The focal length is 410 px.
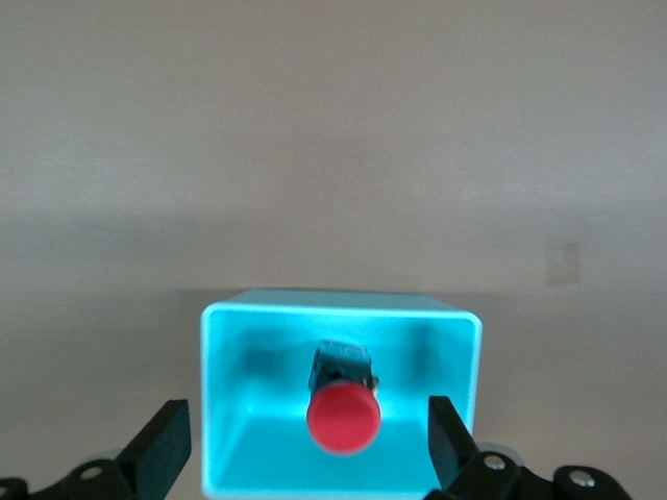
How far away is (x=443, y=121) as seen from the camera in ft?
0.882

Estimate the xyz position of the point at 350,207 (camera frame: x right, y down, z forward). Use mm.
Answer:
(9, -32, 275)

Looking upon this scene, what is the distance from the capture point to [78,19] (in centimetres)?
25.4

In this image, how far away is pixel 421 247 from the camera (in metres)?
0.280

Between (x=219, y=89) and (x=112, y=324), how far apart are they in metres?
0.178

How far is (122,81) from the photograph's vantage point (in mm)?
260

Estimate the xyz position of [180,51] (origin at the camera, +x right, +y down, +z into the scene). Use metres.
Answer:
(-0.101, -0.131, 0.258)

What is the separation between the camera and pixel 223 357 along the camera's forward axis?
24.2 centimetres

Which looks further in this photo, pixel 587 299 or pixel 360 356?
pixel 587 299

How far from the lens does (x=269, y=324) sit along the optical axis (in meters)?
0.288

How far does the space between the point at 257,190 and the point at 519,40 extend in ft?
0.652

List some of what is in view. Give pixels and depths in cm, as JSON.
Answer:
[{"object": "red button", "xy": [343, 415], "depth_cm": 20.4}, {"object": "cyan box", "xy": [229, 396], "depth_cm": 25.7}]

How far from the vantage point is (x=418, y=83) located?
0.869ft

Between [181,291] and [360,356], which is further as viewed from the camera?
[181,291]

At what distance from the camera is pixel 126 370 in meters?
0.286

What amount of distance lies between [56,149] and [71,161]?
0.039 feet

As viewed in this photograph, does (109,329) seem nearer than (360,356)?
No

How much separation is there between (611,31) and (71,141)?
14.28 inches
